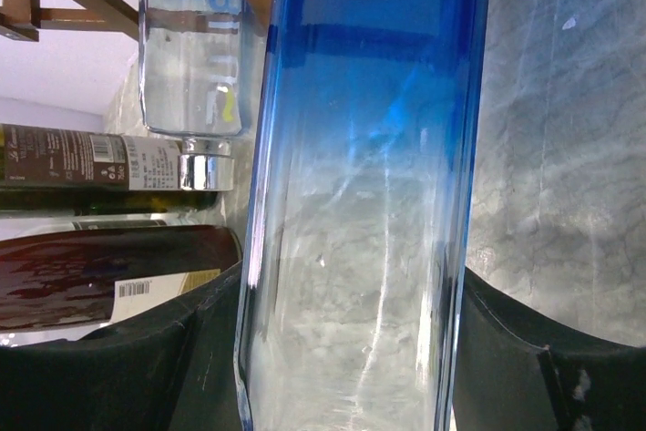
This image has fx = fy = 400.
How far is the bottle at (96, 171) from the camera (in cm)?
34.5
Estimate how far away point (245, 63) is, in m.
0.228
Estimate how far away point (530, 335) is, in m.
0.071
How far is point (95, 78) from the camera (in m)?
0.664
